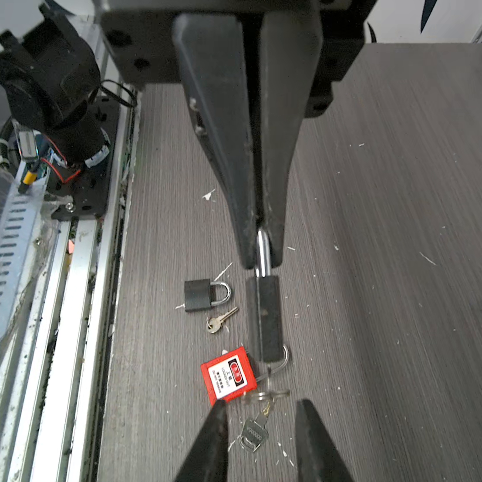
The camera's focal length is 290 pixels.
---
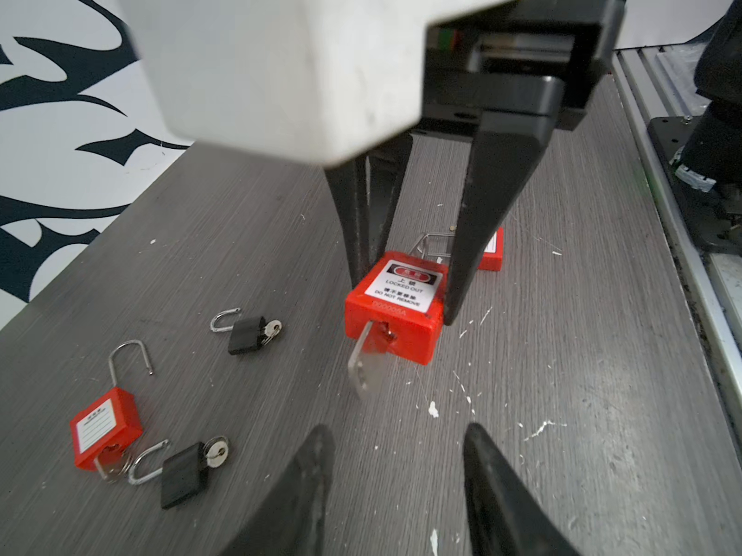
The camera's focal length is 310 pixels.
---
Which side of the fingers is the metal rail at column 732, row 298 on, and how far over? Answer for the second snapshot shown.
Right by 28 centimetres.
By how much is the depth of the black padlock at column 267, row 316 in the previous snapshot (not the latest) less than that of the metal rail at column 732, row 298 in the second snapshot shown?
15 centimetres.
